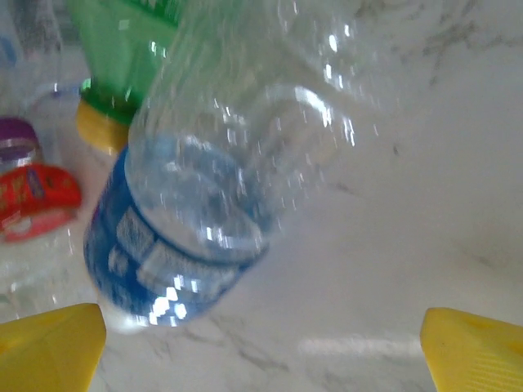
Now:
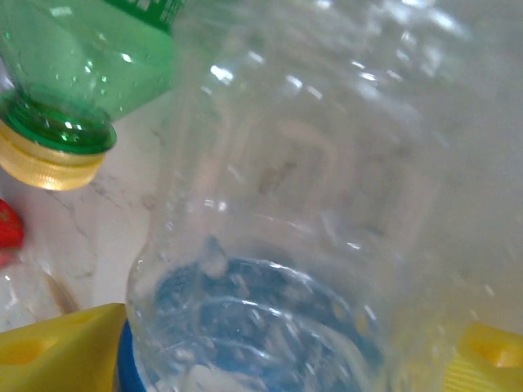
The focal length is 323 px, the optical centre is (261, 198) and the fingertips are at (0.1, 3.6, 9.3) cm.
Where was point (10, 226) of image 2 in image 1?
[71, 191]
